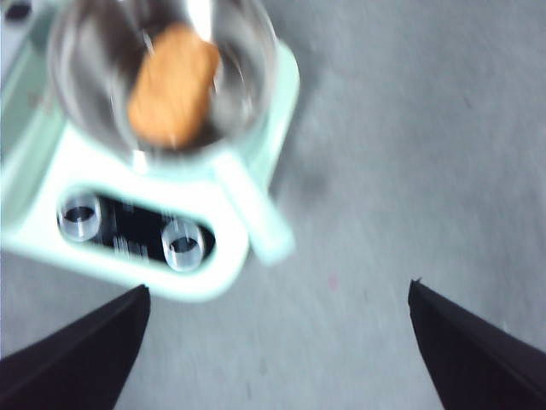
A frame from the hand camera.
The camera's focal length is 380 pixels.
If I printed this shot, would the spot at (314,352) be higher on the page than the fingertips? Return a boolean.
false
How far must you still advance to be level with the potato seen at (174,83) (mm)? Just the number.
174
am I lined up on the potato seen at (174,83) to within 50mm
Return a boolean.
false
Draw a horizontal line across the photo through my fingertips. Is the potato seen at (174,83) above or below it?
above
